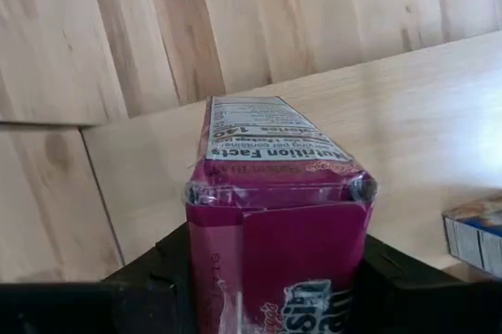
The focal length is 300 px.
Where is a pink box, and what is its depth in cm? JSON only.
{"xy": [278, 213], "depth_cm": 6.1}
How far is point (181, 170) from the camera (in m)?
0.231
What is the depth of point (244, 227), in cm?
6.2
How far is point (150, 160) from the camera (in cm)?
22.8
